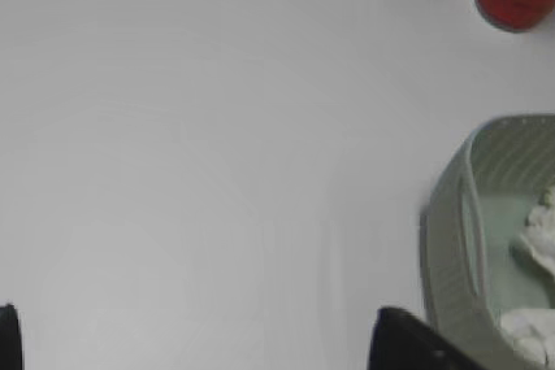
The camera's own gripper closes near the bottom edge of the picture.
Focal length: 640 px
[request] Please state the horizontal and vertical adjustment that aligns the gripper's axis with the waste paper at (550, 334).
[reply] right by 22 centimeters; down by 15 centimeters
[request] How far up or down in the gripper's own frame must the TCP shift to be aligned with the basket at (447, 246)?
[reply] down by 9 centimeters
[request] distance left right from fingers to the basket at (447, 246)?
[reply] right by 15 centimeters
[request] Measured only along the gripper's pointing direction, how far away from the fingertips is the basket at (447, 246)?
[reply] 24 centimeters
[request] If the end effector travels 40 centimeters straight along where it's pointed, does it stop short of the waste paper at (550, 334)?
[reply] no
